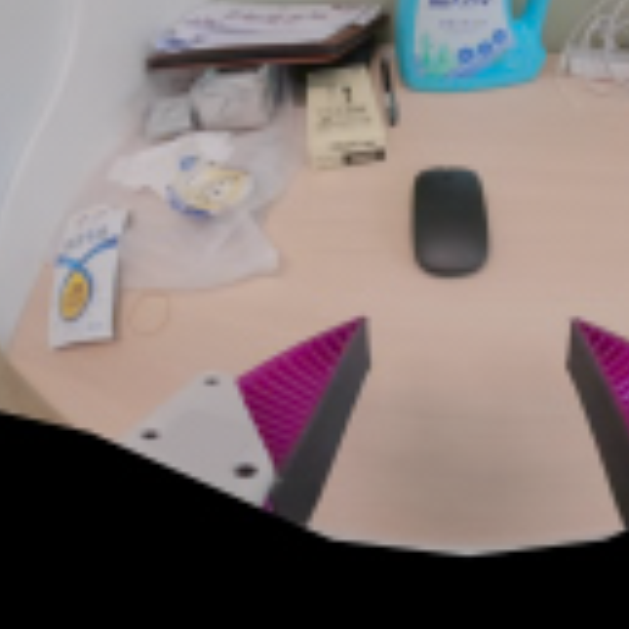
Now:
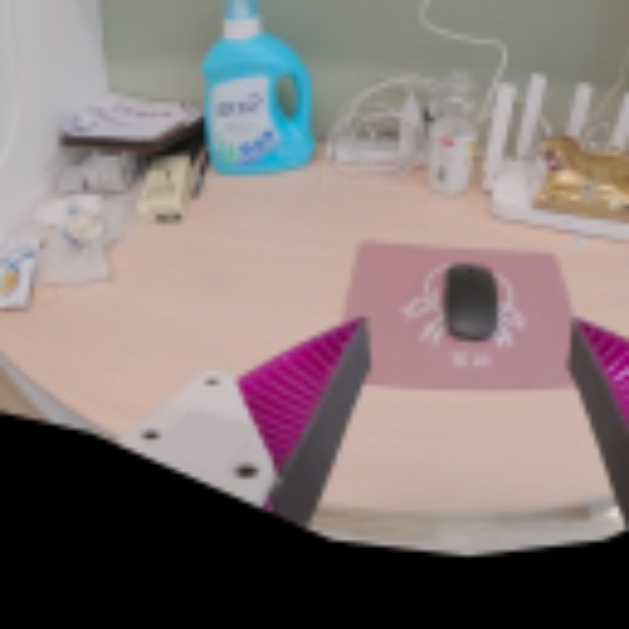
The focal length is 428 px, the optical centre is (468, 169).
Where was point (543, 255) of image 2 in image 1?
out of view
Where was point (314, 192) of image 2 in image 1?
[564, 114]
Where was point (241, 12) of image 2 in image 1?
out of view
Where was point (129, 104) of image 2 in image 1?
[249, 11]
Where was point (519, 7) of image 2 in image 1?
out of view
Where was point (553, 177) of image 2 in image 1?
out of view
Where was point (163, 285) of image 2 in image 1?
[391, 268]
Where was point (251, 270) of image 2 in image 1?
[536, 228]
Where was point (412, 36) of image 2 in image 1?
out of view
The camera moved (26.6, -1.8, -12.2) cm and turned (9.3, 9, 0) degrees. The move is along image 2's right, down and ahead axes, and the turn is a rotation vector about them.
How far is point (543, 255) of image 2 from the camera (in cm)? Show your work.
In image 1: out of view, so can't triangulate
Depth ~ 56.3 cm
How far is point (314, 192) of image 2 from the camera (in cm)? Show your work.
In image 1: (564, 114)
Lens distortion: too large to triangulate
Depth ~ 61.6 cm
